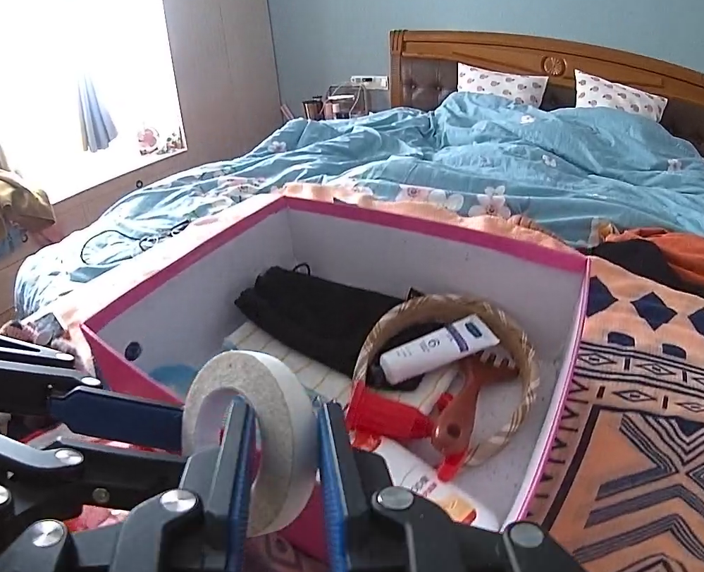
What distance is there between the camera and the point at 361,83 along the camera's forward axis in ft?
7.81

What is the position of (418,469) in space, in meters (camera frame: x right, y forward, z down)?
(0.043, 0.242, 0.108)

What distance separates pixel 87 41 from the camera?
179.3cm

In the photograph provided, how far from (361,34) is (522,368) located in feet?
8.03

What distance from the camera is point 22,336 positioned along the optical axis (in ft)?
1.08

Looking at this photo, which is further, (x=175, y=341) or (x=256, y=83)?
(x=256, y=83)

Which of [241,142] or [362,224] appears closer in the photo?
[362,224]

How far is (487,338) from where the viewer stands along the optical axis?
0.33 meters

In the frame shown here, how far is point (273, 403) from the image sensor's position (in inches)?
4.46

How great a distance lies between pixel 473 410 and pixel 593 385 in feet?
0.45

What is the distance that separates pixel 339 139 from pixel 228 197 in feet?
1.72

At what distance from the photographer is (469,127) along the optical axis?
5.148 feet

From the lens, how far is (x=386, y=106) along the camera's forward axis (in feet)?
7.65

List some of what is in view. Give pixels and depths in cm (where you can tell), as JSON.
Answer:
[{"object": "patterned blanket", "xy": [689, 465]}, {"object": "box", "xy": [442, 233], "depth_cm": 34.8}]

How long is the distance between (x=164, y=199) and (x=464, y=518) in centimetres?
113.6

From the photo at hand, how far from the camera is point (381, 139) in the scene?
1459 mm

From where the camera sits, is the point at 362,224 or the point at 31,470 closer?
the point at 31,470

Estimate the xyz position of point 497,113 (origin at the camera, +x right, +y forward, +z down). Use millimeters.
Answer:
(593, 1568, -677)
